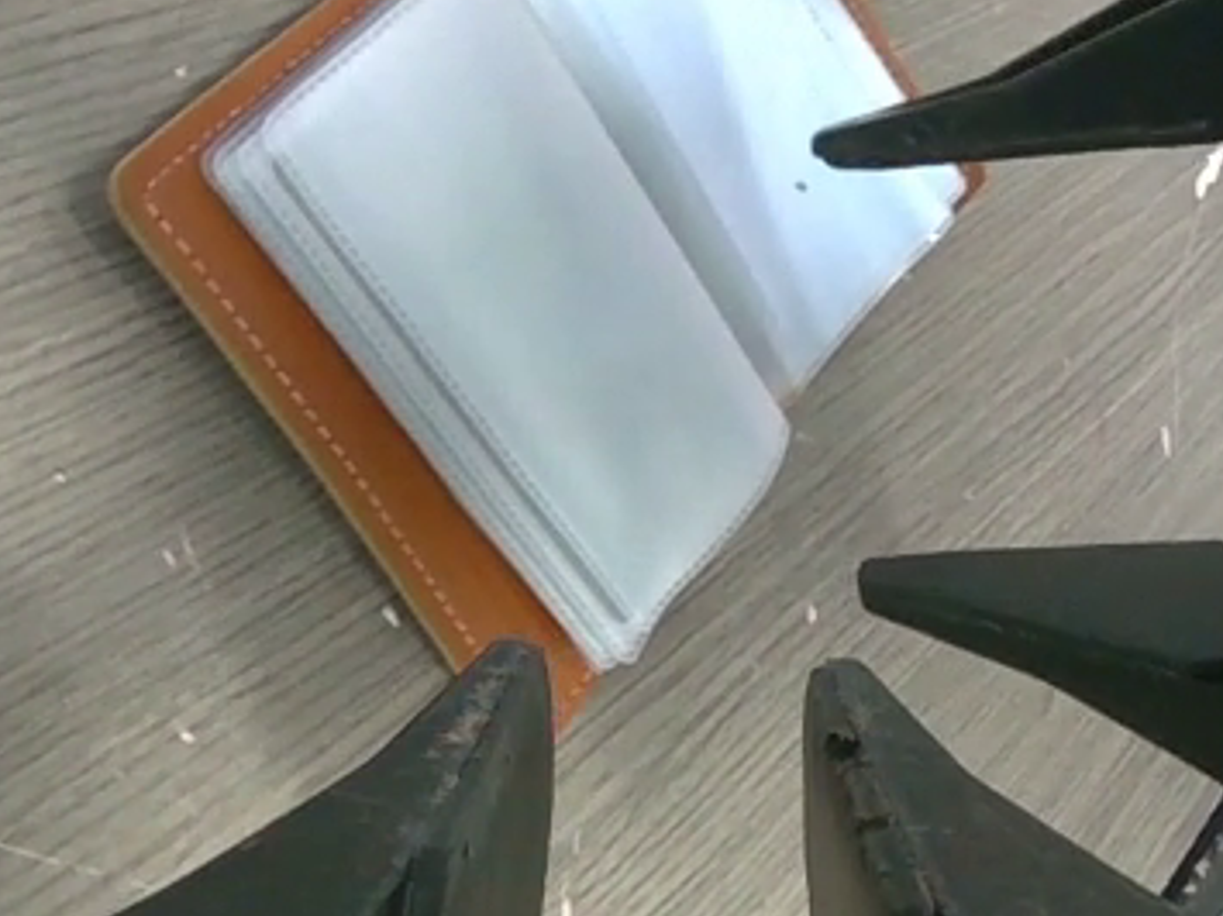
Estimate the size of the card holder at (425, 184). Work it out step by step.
Physical size ≈ 9.6 cm
Edge pixels: (338, 47), (720, 544)
Size in the image = √((720 − 338)² + (544 − 47)²) = 627 px
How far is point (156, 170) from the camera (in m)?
0.179
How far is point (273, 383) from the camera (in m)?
0.191
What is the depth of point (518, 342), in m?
0.215
